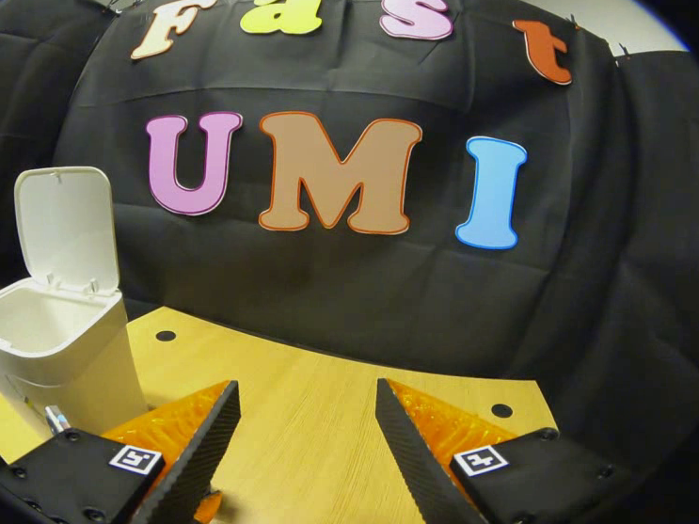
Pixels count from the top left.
camera range to point (558, 223) (cm):
64.8
camera range to point (495, 255) (cm):
67.7
camera range to point (452, 273) (cm):
69.2
camera range to point (390, 146) (cm):
63.7
